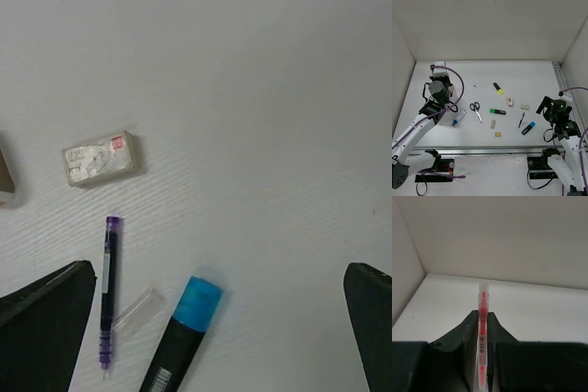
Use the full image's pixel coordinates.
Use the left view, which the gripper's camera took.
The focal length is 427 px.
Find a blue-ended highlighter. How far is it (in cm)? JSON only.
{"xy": [175, 349], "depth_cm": 29.7}
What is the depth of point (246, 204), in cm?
31.3
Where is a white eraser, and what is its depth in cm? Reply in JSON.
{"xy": [99, 159], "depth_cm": 32.0}
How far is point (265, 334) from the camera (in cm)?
30.1
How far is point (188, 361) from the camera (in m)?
0.30
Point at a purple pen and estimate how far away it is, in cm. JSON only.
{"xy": [107, 290], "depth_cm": 31.9}
